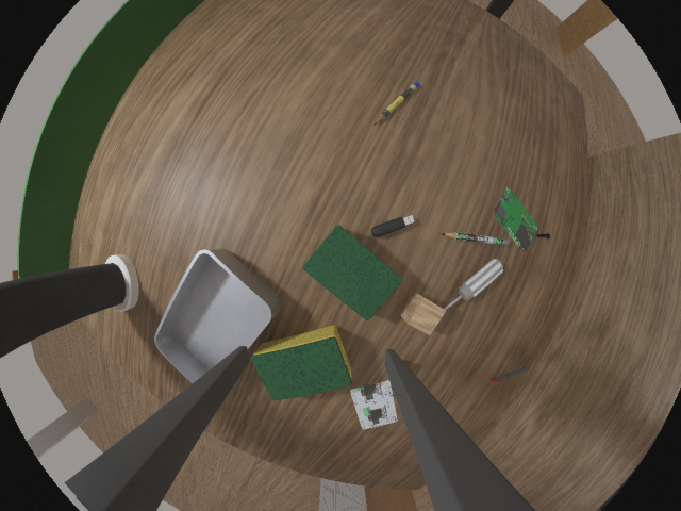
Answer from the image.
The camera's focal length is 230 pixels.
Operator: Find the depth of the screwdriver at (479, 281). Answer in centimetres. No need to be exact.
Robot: Looks like 23cm.
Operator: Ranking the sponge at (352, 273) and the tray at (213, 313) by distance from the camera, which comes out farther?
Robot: The more distant is the tray.
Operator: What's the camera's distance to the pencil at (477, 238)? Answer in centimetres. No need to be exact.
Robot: Looks like 24cm.
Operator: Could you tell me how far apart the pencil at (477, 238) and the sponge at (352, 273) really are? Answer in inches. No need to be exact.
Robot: Best guess: 6in.
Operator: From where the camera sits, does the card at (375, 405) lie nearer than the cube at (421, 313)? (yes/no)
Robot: No.
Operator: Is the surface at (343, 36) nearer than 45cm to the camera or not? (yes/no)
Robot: Yes.
